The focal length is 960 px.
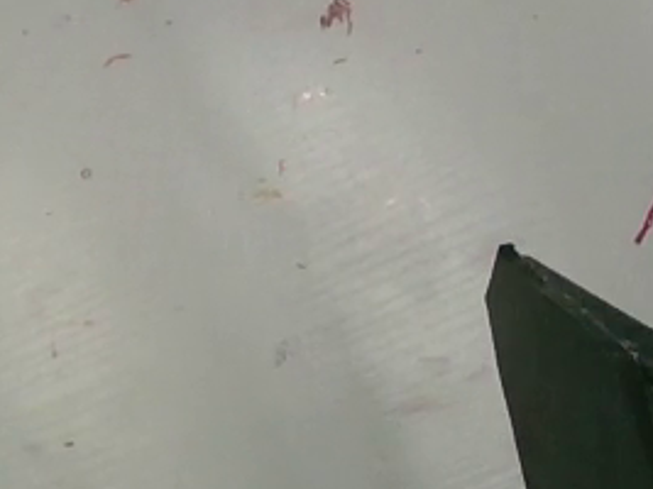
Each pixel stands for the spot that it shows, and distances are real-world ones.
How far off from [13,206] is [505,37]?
0.20 meters

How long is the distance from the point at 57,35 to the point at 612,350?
336mm

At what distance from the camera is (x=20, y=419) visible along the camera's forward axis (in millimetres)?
337

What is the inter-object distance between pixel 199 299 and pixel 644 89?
0.583 feet

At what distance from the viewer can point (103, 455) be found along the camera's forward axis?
1.079 ft

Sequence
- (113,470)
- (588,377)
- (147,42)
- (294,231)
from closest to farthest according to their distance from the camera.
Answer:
1. (588,377)
2. (113,470)
3. (294,231)
4. (147,42)

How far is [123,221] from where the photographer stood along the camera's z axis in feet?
1.18

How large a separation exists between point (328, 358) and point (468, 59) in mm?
125

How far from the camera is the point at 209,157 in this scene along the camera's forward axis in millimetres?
364

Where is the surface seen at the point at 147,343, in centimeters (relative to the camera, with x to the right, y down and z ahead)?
(-6.4, 3.5, 34.1)

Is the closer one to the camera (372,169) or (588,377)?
(588,377)

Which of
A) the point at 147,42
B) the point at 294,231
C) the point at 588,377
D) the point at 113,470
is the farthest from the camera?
the point at 147,42

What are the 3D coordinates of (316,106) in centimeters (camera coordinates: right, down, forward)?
(-0.4, -5.3, 36.6)

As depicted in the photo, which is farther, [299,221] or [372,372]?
[299,221]

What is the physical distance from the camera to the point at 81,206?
0.36 m

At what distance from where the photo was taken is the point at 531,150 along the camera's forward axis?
1.146 ft

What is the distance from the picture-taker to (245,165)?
0.36 metres

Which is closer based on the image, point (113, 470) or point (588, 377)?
point (588, 377)

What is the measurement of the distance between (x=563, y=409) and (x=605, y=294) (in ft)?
0.72

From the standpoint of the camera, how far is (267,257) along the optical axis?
0.35 meters

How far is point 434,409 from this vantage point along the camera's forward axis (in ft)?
1.06

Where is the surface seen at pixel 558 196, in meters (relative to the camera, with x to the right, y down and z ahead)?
(0.081, -0.017, 0.342)

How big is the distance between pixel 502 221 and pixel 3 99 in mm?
206
